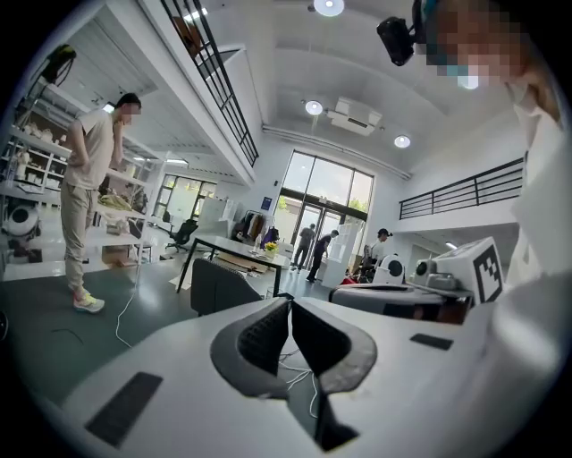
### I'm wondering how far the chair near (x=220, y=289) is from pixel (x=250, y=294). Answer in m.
0.16 meters.

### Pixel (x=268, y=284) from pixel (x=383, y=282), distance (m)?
2.14 meters.

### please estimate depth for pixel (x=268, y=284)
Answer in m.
2.66 meters.

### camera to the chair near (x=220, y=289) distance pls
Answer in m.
0.61 meters.

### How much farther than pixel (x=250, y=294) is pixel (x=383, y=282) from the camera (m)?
0.50 meters.

